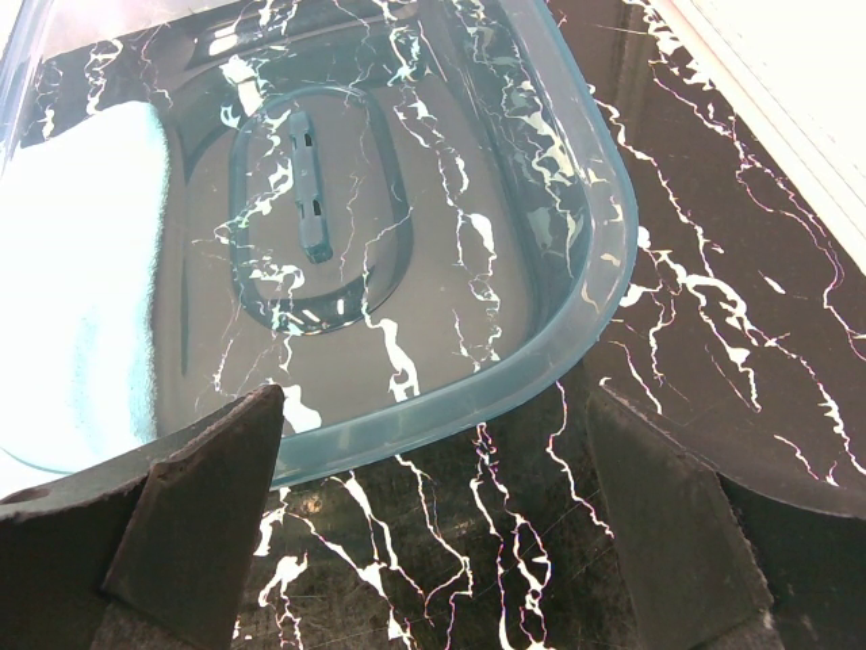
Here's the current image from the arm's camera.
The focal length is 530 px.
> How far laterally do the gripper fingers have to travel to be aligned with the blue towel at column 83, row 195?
Left by 8.6 in
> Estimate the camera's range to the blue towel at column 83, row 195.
12.8 in
